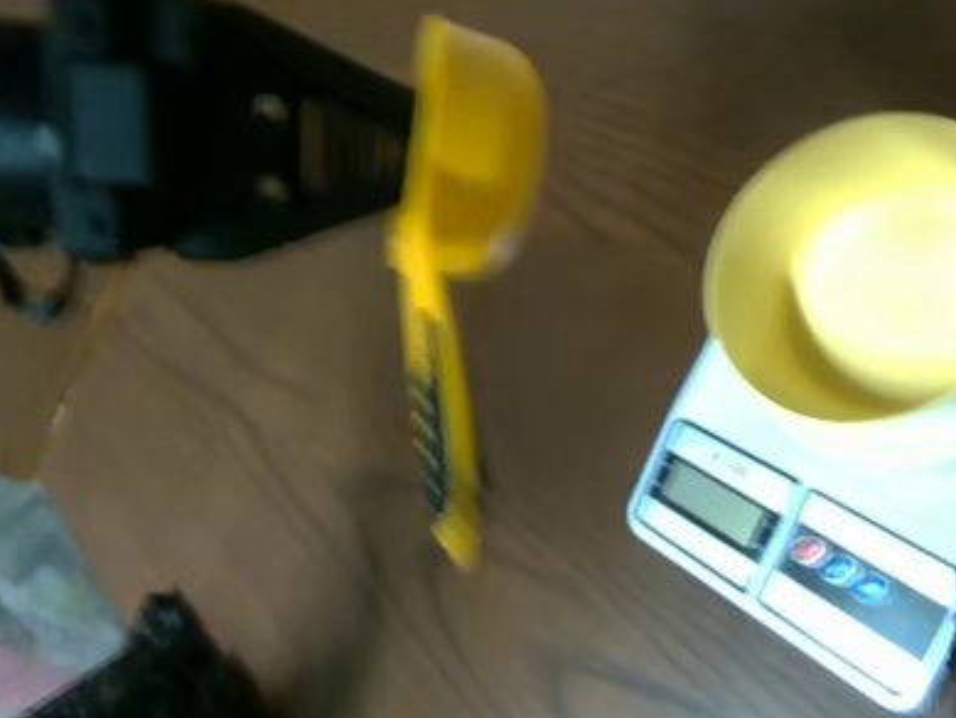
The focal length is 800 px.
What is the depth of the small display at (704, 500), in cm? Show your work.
True size ≈ 5.7 cm
Edges: (662, 475), (765, 537)
Size in the image = √((765 − 662)² + (537 − 475)²) = 120 px
Distance = focal length × true size ÷ size in the image = 800 × 5.7 ÷ 120 = 38.0 cm
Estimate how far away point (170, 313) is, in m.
0.77
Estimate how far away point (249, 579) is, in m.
0.58
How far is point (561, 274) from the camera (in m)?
0.48
